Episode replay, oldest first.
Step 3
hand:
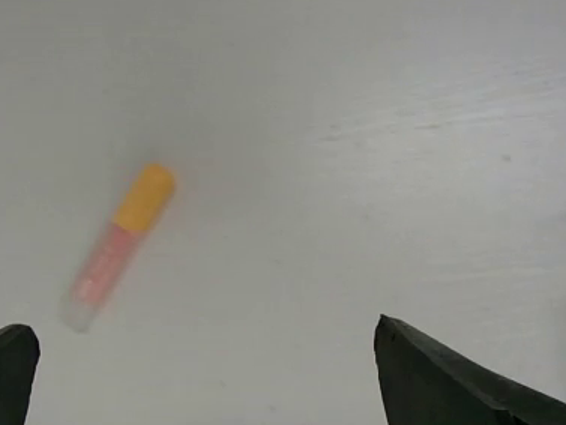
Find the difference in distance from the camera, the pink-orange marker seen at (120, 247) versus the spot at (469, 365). 0.258 metres
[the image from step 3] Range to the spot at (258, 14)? 0.389 metres
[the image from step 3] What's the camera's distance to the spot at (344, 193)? 0.369 metres
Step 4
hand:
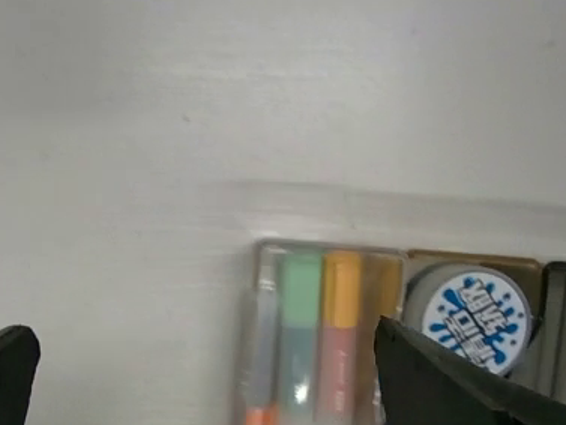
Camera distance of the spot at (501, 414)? 0.088 metres
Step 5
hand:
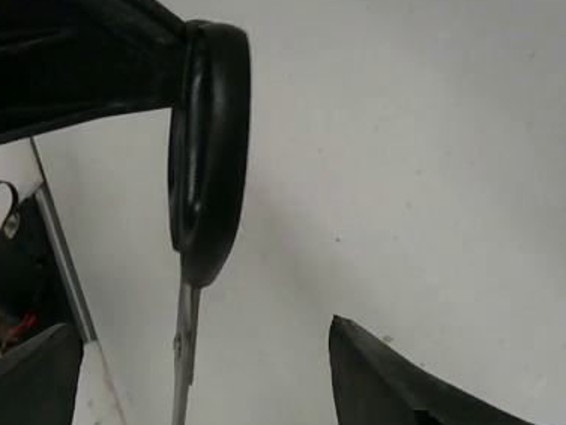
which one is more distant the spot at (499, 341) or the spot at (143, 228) the spot at (143, 228)
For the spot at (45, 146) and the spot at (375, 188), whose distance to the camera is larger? the spot at (45, 146)
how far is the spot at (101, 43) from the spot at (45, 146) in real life 0.513 metres
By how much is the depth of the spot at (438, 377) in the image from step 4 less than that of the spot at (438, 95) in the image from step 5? 0.255 metres
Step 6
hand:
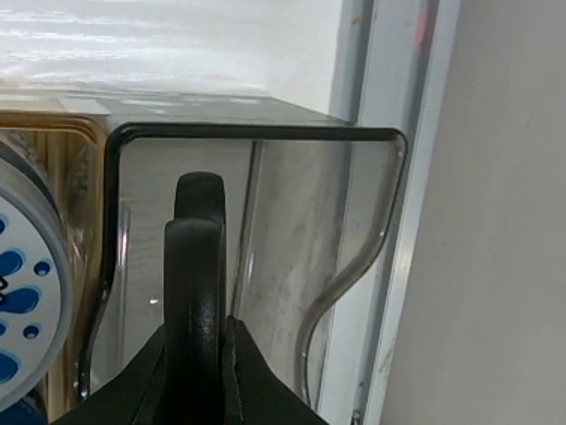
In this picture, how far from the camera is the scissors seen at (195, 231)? 0.107 metres
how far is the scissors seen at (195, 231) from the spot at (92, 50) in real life 0.098 metres
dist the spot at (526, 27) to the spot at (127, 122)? 0.178 metres
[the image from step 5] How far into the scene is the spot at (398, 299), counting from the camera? 0.337 metres
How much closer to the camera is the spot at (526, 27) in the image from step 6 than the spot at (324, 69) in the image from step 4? 0.134 metres
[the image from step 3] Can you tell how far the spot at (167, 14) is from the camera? 0.397 metres
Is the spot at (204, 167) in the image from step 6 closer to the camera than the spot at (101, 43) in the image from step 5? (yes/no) no
